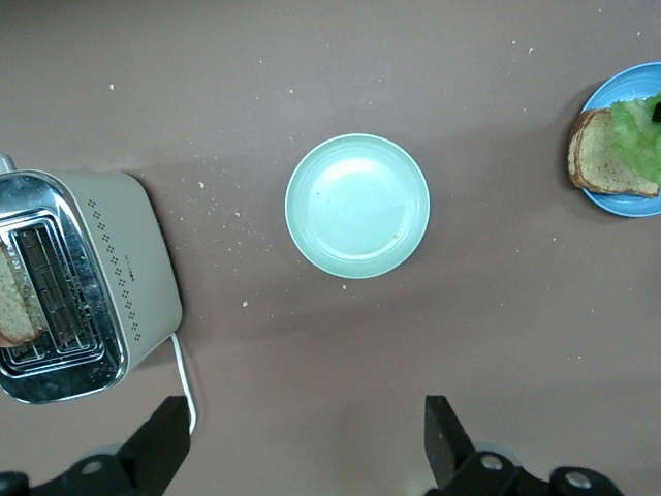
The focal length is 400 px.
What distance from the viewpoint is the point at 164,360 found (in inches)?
24.34

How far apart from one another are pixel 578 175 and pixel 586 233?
0.099 m

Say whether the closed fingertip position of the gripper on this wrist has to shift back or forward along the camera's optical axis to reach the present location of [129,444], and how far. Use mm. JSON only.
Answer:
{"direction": "back", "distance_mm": 49}

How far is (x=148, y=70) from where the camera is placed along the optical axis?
1.767 feet

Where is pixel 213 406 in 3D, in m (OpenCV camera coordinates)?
(-0.191, 0.245, 0.632)

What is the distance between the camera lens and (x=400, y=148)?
530 millimetres

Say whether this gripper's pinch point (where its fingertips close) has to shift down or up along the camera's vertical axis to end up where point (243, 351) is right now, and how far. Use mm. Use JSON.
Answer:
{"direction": "down", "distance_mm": 91}

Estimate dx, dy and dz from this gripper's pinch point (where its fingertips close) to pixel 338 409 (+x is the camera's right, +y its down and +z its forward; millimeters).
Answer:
(17, 186, 465)

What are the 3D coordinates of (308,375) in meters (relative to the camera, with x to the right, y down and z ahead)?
(-0.039, 0.191, 0.619)

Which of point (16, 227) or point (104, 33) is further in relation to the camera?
point (104, 33)

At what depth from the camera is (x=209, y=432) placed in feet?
2.103

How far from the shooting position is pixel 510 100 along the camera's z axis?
53.8cm

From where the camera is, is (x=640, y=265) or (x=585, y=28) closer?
(x=585, y=28)

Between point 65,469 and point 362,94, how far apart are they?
0.759 meters

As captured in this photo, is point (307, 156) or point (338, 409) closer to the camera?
point (307, 156)

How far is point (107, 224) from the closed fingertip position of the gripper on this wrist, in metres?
0.382

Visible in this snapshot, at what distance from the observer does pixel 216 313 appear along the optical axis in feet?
1.978

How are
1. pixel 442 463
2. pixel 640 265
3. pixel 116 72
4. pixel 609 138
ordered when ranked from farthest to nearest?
pixel 640 265 → pixel 116 72 → pixel 609 138 → pixel 442 463

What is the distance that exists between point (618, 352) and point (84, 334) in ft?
2.373

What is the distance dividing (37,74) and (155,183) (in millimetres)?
210

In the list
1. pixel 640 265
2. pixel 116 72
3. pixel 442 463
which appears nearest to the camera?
pixel 442 463

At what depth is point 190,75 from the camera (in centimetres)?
53.9

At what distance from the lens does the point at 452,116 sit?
0.544 meters

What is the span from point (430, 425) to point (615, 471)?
71.3cm

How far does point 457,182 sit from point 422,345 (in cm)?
24.7

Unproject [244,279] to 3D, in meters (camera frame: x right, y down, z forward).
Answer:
(-0.132, 0.040, 0.592)

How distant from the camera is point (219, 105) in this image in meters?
0.546
